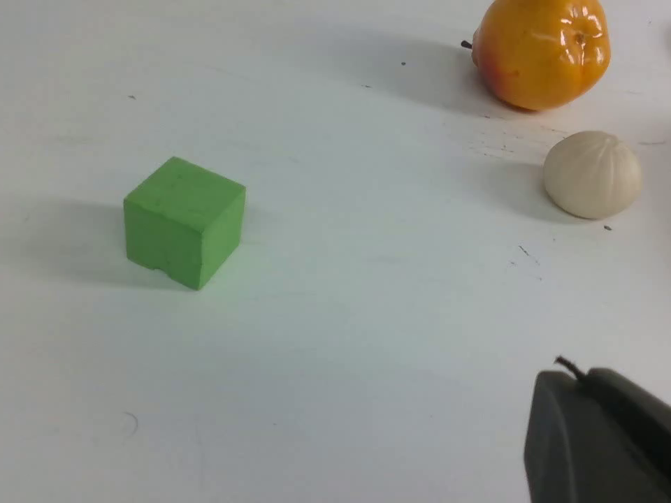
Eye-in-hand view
Estimate the true distance between the point at (x=305, y=346) and the green block at pixel (x=184, y=223). Roughly is fine. Spell it out.
Sixty-seven millimetres.
Estimate the true distance between the point at (x=321, y=107) and the point at (x=546, y=45). Roughly is fine. Spell it out.
One hundred thirty-five millimetres.
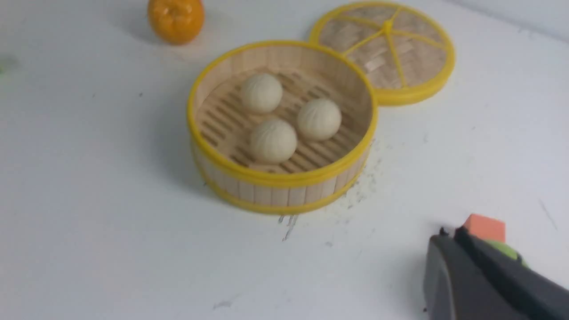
Estimate the true distance between the point at (x=206, y=43) and the point at (x=544, y=18). Roughly is fine. Spell it out.
Five hundred fifty-six millimetres.
Estimate the true distance between the basket at pixel (x=275, y=178) and the point at (x=468, y=299). Roughly is fine. Spell it out.
Three hundred twenty millimetres.
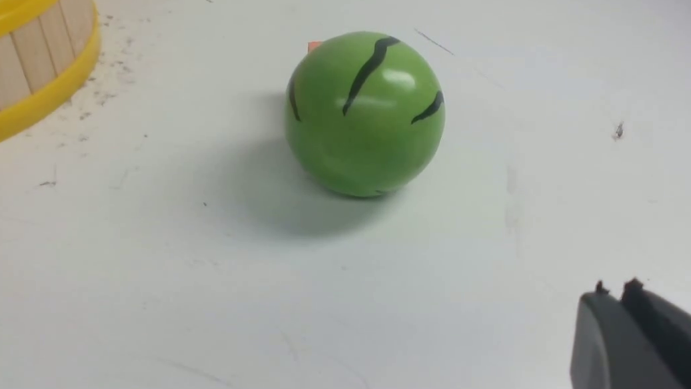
Estimate the true distance between the point at (x=399, y=378) and the basket at pixel (x=6, y=72). Roughly is fine. Spell it out.
Two hundred thirty-five millimetres.
Estimate the true distance between the point at (x=462, y=248) and the point at (x=70, y=122). Roughly is fine. Spell it out.
Two hundred eighteen millimetres.
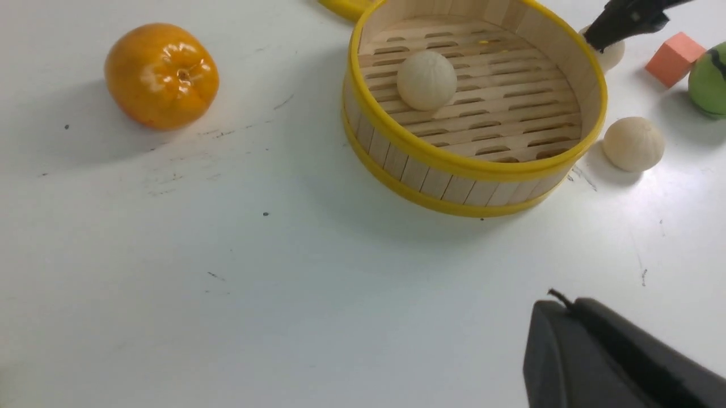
Estimate the true distance between the basket at pixel (x=454, y=165) and the point at (x=59, y=200). Roughly is fine. Spell it out.
Two hundred eighty-nine millimetres.
Estimate the true distance between the point at (x=674, y=383) and the point at (x=159, y=314). Roughly is fine. Spell it out.
Three hundred twenty-four millimetres.
